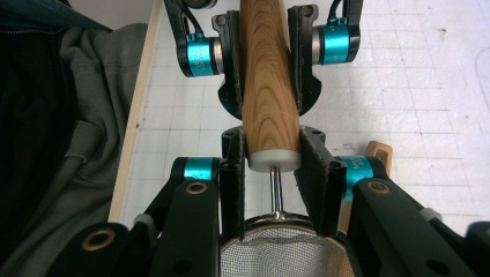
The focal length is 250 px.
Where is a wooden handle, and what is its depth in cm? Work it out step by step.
Position in the image: (269, 109)
Opposite edges: (244, 86), (291, 85)
Span in the image = sqrt((291 - 244)^2 + (86 - 85)^2) = 47 px
True span: about 1.7 cm
Depth = focal length * true span / span in the image = 250 * 1.7 / 47 = 9.0 cm
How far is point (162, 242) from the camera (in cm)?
4.8
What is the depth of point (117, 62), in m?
0.32
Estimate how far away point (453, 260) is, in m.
0.04
